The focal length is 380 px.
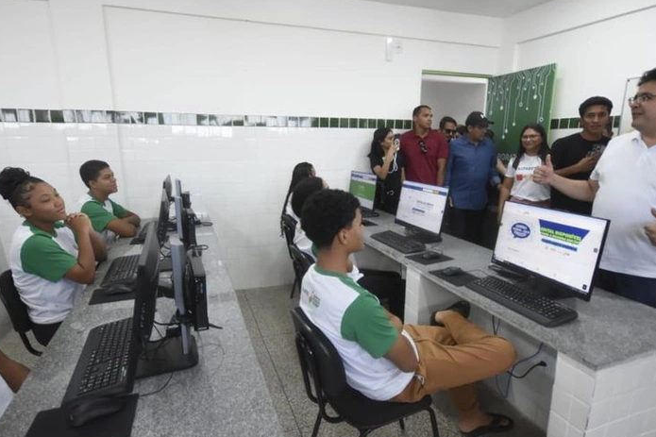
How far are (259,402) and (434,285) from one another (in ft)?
4.56

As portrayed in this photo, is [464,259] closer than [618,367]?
No

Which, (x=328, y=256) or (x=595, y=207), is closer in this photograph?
(x=328, y=256)

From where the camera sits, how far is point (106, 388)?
3.48 feet

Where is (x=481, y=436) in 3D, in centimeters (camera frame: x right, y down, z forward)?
(80, 113, 195)

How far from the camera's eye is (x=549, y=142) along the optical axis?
3910mm

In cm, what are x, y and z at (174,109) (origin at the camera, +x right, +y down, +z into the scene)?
(-140, -99, 343)

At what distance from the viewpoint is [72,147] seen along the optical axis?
3181mm

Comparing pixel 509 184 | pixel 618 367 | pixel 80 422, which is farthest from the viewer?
pixel 509 184

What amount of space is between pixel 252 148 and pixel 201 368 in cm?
275

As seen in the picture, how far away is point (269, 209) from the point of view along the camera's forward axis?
3901 millimetres

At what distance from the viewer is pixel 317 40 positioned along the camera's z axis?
374 cm

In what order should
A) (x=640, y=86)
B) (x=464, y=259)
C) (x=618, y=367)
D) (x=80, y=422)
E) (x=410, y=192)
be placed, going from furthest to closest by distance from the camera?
(x=410, y=192)
(x=464, y=259)
(x=640, y=86)
(x=618, y=367)
(x=80, y=422)

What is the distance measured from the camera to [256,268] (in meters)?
3.96

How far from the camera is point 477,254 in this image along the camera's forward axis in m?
2.35

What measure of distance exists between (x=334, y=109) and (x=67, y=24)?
2.37m

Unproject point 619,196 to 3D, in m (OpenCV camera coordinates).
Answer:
(1.43, -0.11, 1.81)

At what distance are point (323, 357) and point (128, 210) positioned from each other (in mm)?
2650

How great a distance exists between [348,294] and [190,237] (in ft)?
4.58

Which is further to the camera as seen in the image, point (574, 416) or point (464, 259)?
point (464, 259)

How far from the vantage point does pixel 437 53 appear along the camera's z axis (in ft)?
13.7

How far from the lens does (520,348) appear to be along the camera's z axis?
6.85 feet

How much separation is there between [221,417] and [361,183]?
2.80m
